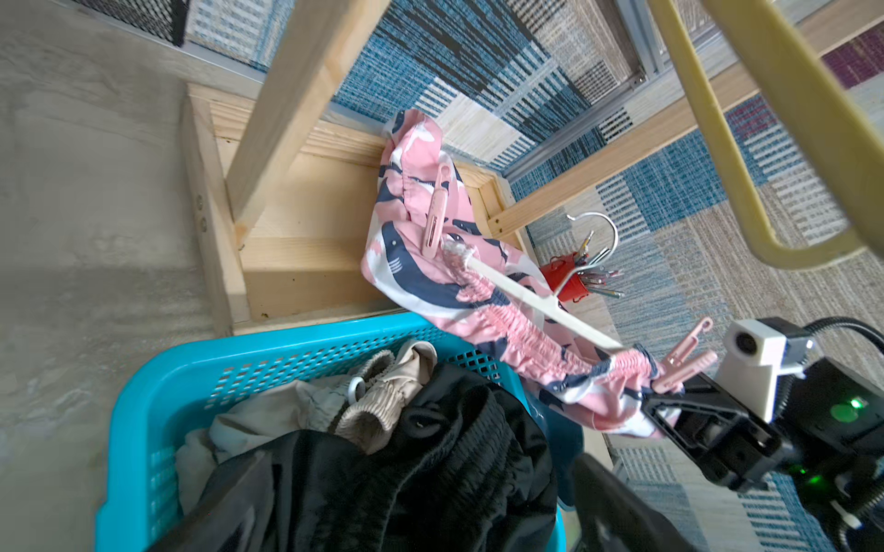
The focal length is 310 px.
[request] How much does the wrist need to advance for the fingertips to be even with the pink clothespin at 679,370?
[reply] The pink clothespin at 679,370: 16.7 cm.
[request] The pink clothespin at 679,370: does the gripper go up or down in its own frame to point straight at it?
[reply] You'd move down.
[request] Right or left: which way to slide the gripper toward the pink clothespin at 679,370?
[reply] Right, I think.
